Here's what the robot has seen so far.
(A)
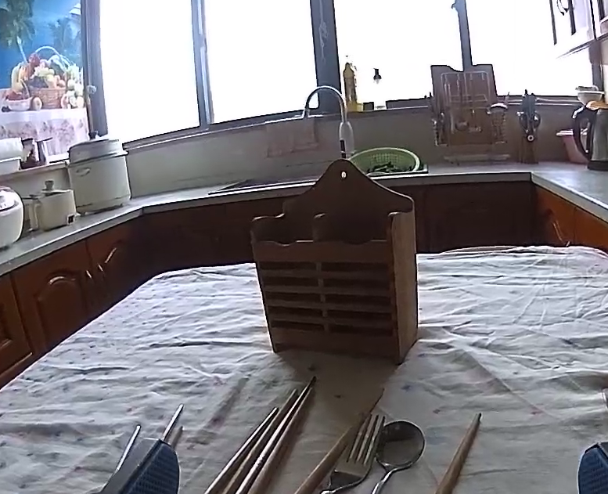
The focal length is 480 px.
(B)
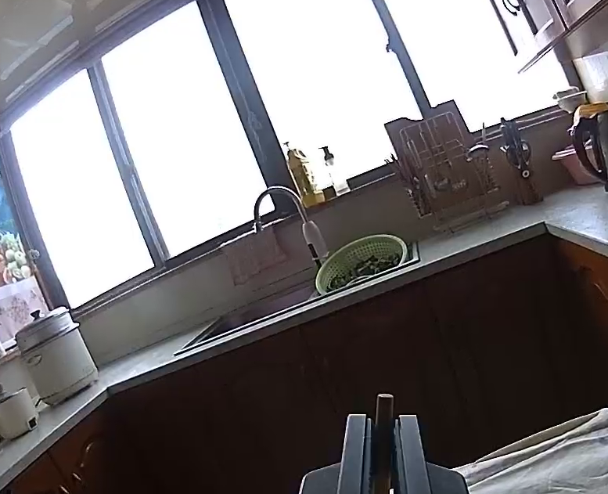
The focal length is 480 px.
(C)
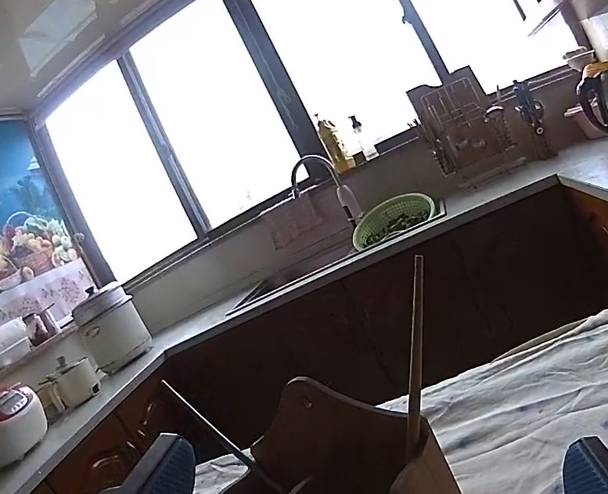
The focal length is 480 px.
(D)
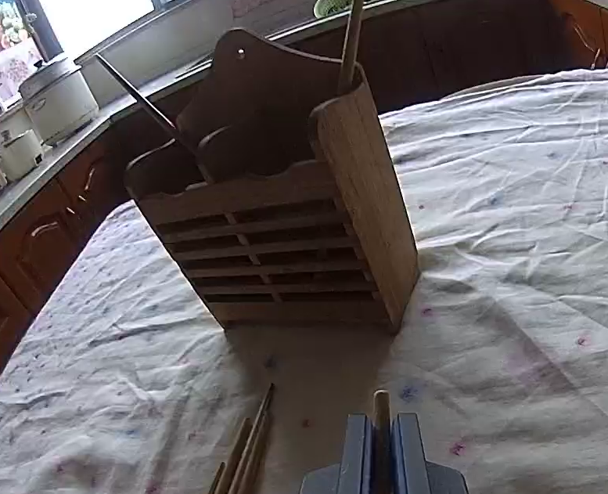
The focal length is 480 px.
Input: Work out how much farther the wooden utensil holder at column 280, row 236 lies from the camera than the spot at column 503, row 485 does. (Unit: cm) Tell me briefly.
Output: 9.2 centimeters, approximately.
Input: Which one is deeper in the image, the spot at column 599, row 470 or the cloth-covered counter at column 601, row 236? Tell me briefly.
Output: The cloth-covered counter at column 601, row 236 is deeper.
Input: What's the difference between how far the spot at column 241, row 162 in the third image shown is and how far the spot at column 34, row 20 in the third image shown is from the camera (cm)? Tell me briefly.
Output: About 56.0 centimeters further away.
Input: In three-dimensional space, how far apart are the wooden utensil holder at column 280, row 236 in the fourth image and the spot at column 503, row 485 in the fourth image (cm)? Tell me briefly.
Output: Just about 17.1 centimeters.
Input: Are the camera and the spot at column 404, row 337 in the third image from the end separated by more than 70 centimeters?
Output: yep
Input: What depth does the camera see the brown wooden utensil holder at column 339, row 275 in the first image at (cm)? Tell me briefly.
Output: Its depth is about 44.0 centimeters.
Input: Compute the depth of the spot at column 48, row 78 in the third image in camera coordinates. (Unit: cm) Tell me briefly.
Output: It's about 230.7 centimeters away.
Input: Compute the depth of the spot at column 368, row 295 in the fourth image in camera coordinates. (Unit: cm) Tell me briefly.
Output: 27.2 centimeters, roughly.
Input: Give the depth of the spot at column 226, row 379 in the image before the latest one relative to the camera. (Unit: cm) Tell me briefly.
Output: I'd say 162.1 centimeters.
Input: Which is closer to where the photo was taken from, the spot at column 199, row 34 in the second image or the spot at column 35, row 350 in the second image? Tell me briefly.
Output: the spot at column 35, row 350 in the second image
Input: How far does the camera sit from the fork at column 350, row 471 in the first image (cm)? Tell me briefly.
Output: The fork at column 350, row 471 in the first image sits about 28.9 centimeters away.
